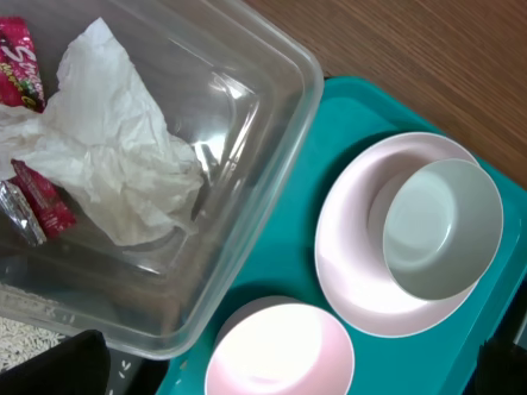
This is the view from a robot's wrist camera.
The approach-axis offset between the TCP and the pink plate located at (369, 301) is 21.7 cm.
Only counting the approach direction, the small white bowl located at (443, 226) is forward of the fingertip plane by 25.8 cm.
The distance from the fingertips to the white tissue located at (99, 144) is 20.5 cm.
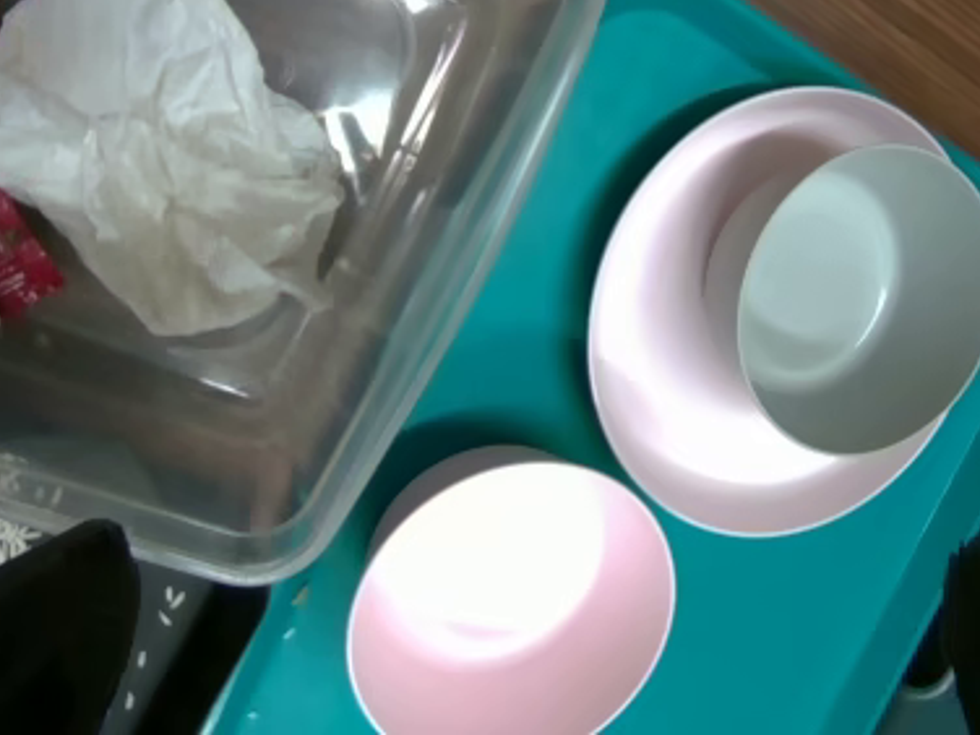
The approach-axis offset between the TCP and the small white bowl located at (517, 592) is 17.7 cm.
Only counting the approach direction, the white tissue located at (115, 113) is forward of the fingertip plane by 16.5 cm.
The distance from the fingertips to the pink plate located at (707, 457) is 27.6 cm.
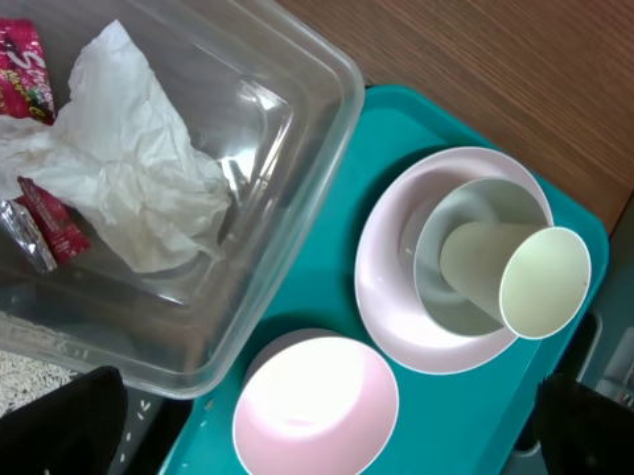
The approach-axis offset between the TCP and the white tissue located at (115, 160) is 16.5 cm.
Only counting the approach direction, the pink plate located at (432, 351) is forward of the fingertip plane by 21.4 cm.
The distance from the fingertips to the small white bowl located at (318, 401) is 26.2 cm.
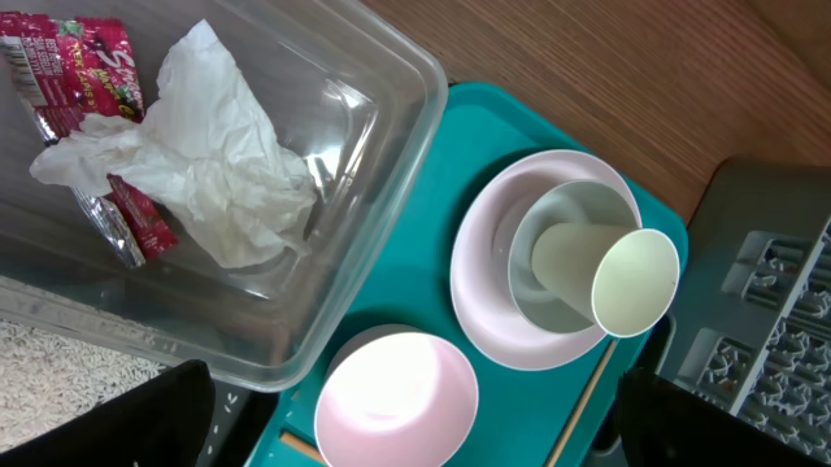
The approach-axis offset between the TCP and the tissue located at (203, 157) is 16.4 cm.
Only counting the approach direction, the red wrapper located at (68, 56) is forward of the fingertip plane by 16.2 cm.
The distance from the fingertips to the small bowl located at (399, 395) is 25.9 cm.
